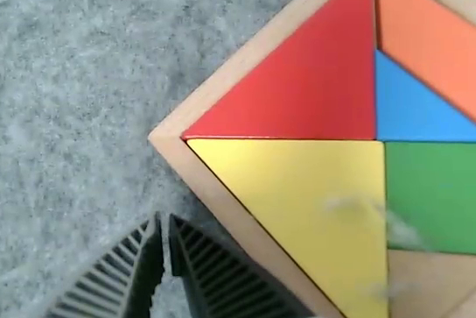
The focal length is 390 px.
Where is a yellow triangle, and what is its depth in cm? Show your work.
Pixel: (308, 208)
Endpoints: (285, 250), (384, 159)
Apparent size = sqrt((384 - 285)^2 + (250 - 159)^2) = 134 px
Actual size ≈ 4.4 cm
Distance = focal length * actual size / apparent size = 390 * 4.4 / 134 = 12.8 cm
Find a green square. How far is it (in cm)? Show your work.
Pixel: (434, 190)
Endpoints: (434, 143), (434, 250)
Apparent size = 250 - 143 = 107 px
Actual size ≈ 3.3 cm
Distance = focal length * actual size / apparent size = 390 * 3.3 / 107 = 12.0 cm
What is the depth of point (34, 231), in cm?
15.5
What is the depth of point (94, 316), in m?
0.09
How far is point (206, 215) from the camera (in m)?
0.14
